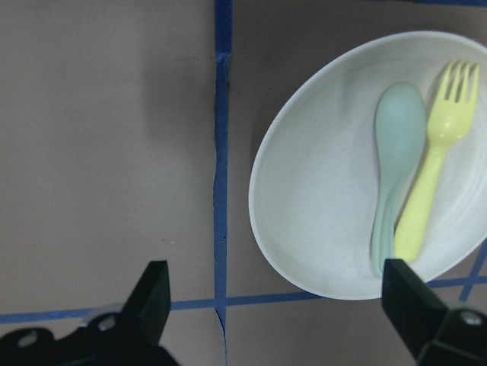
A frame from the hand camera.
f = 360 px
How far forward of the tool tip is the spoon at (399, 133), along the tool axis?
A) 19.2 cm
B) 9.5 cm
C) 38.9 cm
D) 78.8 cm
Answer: B
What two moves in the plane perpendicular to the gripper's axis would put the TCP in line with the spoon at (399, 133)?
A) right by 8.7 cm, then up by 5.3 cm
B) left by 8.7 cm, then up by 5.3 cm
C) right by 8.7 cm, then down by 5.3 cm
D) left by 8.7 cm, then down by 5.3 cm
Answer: A
